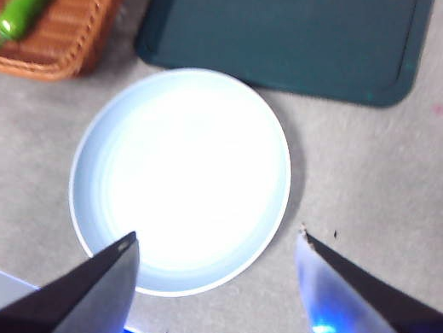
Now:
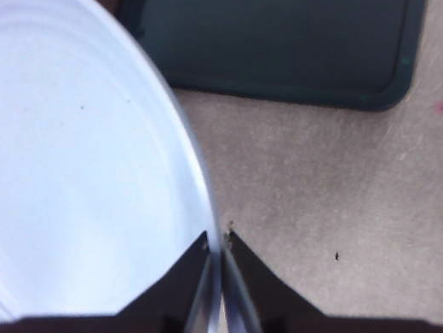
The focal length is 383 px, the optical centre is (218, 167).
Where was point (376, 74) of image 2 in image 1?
[381, 76]
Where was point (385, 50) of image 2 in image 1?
[391, 56]
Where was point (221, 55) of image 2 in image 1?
[243, 50]
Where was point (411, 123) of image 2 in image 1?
[410, 120]
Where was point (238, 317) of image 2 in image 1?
on the gripper
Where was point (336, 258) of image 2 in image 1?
[335, 236]
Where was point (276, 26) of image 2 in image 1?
[295, 29]
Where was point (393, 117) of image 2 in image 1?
[394, 114]
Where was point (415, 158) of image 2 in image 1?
[412, 151]
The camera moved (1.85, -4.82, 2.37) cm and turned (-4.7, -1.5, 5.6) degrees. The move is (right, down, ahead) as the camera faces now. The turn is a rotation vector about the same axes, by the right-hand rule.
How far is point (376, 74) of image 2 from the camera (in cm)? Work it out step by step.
Same point in image 1: (381, 76)
Lens distortion: small
With the camera's turn undone = (381, 76) rotated by (4.7, 1.5, -5.6) degrees = (386, 24)
Parallax in y = 24 - 74 = -50 px
Pixels from centre = 24 - 167 = -143 px
Depth = (focal length × move down - pixels from centre × move ahead) / parallax = (383 × (-4.82) - (-143) × 2.37) / (-50) = (-1846.06 - (-338.91)) / (-50) = -1507.15 / (-50) = 30.1 cm
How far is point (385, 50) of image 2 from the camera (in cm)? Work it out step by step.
Same point in image 1: (391, 56)
Lens distortion: small
With the camera's turn undone = (391, 56) rotated by (4.7, 1.5, -5.6) degrees = (395, 2)
Parallax in y = 2 - 50 = -48 px
Pixels from centre = 2 - 167 = -165 px
Depth = (focal length × move down - pixels from centre × move ahead) / parallax = (383 × (-4.82) - (-165) × 2.37) / (-48) = (-1846.06 - (-391.05)) / (-48) = -1455.01 / (-48) = 30.3 cm
